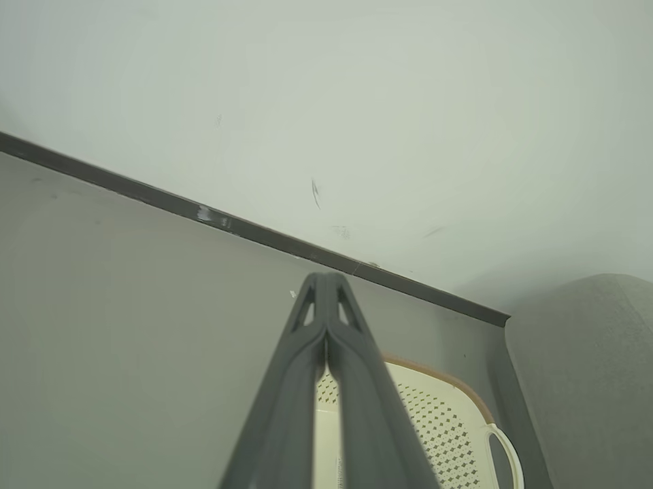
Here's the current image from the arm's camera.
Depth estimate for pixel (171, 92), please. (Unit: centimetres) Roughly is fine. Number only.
54
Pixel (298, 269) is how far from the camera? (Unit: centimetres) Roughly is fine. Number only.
73
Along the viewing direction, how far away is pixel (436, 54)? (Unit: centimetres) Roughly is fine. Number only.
46
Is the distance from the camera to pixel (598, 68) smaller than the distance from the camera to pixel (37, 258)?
Yep
